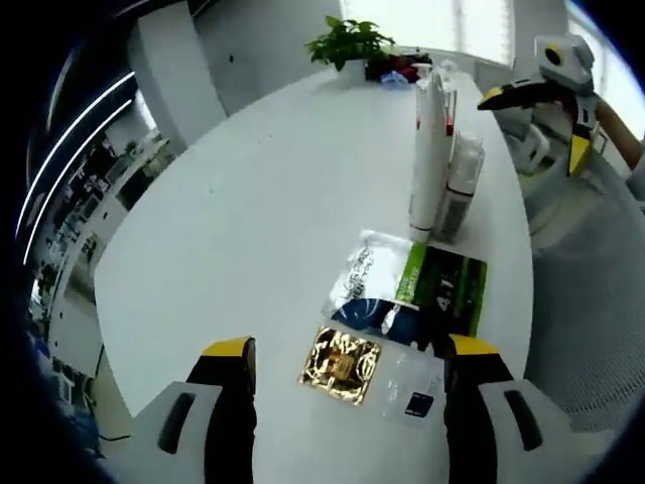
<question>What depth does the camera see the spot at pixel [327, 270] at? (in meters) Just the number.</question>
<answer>0.243</answer>
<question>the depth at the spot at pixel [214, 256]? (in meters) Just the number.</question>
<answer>0.287</answer>
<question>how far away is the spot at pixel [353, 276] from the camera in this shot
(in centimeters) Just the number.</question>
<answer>23.4</answer>
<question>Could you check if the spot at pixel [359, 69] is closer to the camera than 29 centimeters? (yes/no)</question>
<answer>no</answer>
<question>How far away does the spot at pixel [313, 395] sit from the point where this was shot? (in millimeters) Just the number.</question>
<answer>167</answer>
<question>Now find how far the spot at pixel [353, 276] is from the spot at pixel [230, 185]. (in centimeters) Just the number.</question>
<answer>34.4</answer>
